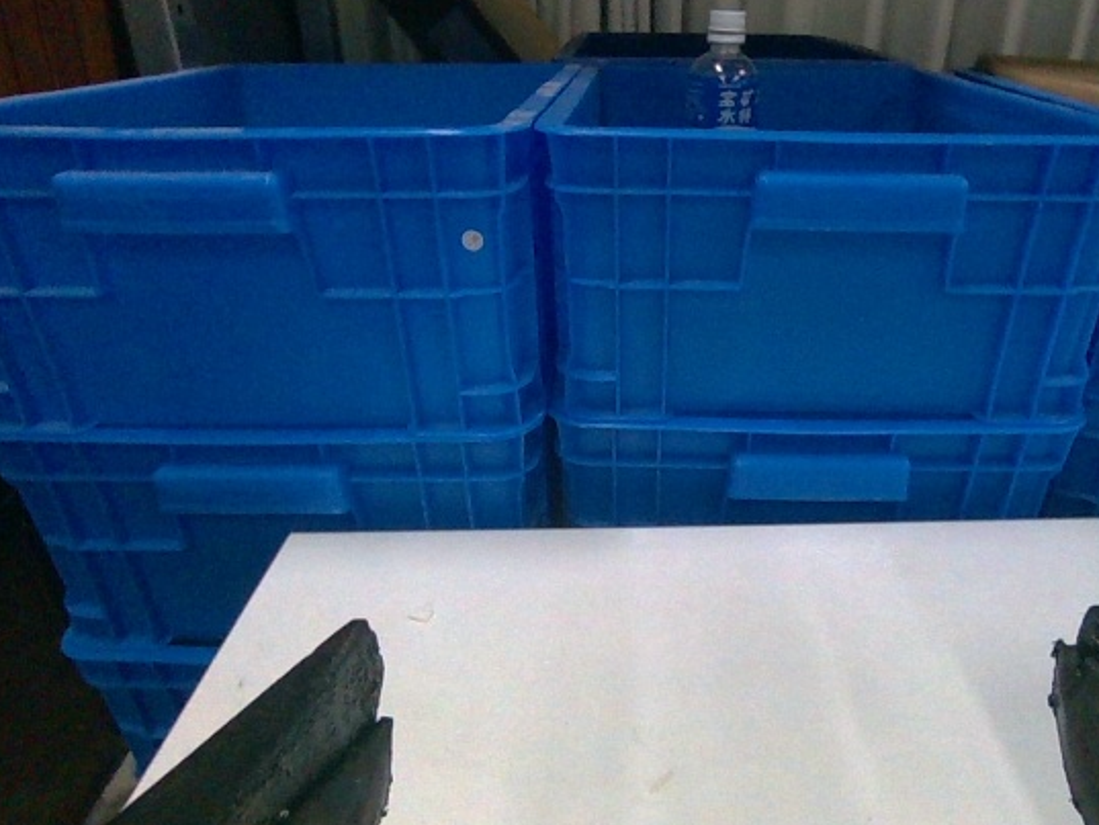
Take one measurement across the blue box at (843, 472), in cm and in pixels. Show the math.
Actual size ≈ 30.1 cm
Opposite edges: (563, 470), (1054, 474)
Apparent size = √((1054 − 563)² + (474 − 470)²) = 491 px
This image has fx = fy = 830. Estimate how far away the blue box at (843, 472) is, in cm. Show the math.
Distance from the camera = focal length × actual size / apparent size = 830 × 30.1 / 491 = 50.9 cm
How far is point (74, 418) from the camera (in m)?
0.444
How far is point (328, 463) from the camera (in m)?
0.463
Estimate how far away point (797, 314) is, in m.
0.447
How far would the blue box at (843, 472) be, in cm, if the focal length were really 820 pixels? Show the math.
Distance from the camera = focal length × actual size / apparent size = 820 × 30.1 / 491 = 50.3 cm
